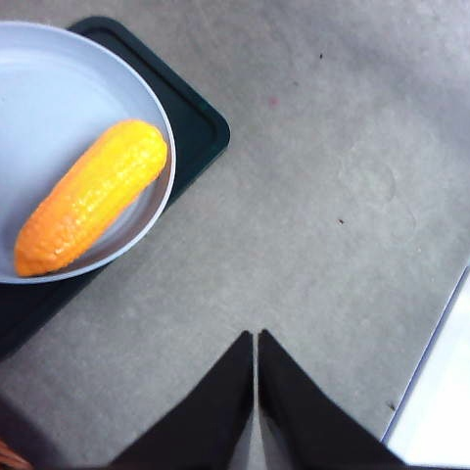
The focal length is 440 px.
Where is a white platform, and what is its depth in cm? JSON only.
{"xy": [464, 383], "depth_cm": 39.8}
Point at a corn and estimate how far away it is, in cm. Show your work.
Position in the image: (91, 197)
Edges: (16, 271), (156, 128)
Span in pixels = sqrt((156 - 16)^2 + (271 - 128)^2) = 200 px
True span: about 13.5 cm
Depth = focal length * true span / span in pixels = 440 * 13.5 / 200 = 29.7 cm
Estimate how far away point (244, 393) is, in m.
0.096
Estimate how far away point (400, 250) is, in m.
0.429
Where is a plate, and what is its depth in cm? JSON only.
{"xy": [3, 117], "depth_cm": 33.6}
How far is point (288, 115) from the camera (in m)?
0.441
